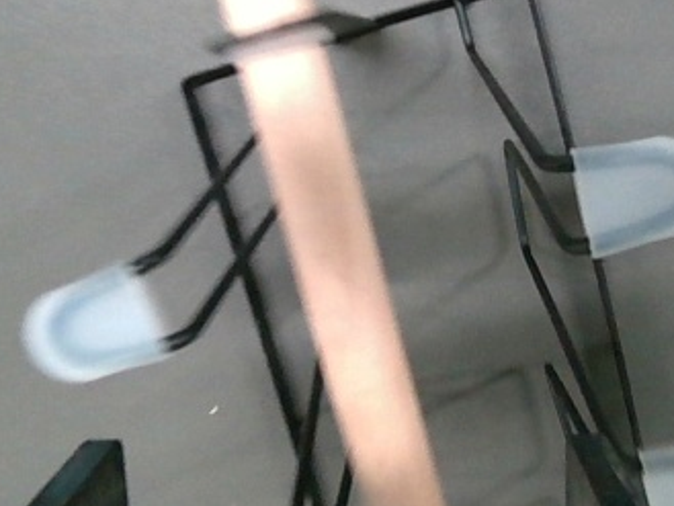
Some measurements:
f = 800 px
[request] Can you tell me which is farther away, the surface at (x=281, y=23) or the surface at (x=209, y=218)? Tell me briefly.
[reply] The surface at (x=209, y=218).
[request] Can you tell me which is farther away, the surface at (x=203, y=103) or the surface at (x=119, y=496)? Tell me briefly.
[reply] The surface at (x=203, y=103).
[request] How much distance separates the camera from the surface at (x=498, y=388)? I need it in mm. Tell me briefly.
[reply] Roughly 311 mm from the viewpoint.
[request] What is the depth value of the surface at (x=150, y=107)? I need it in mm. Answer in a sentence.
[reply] I'd estimate 297 mm.
